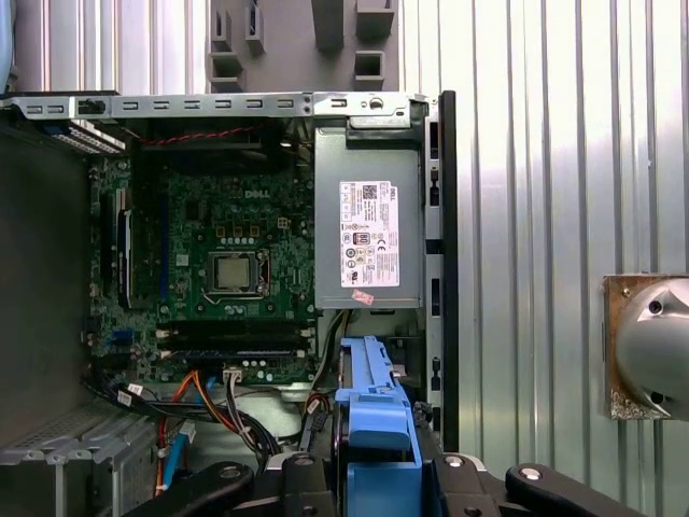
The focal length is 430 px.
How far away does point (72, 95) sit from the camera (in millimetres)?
302

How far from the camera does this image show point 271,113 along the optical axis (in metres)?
0.300

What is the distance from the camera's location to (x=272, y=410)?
466 mm

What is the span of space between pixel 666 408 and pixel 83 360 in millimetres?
607

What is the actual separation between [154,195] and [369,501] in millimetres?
390

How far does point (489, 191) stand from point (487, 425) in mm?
260

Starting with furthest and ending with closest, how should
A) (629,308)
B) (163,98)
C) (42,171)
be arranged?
(629,308), (42,171), (163,98)

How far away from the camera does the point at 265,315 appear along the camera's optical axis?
45.2 cm

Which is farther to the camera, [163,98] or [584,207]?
[584,207]

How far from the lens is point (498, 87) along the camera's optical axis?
0.471 m

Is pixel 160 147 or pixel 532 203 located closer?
pixel 160 147

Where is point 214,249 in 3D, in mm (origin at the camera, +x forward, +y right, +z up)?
(452, -138, 15)

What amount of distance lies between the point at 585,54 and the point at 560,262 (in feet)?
0.769

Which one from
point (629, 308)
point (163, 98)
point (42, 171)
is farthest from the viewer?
point (629, 308)

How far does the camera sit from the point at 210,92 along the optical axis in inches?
18.41

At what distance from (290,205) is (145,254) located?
15.1cm

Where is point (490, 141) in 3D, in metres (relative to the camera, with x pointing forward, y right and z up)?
(0.470, 0.162, 0.135)

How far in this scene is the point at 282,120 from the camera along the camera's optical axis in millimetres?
307

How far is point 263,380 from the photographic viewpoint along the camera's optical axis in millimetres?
447

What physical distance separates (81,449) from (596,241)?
530 mm

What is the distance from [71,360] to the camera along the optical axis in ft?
1.389

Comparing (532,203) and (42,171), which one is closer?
(42,171)

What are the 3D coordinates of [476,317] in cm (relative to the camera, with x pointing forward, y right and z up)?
(46.9, 14.5, -5.9)
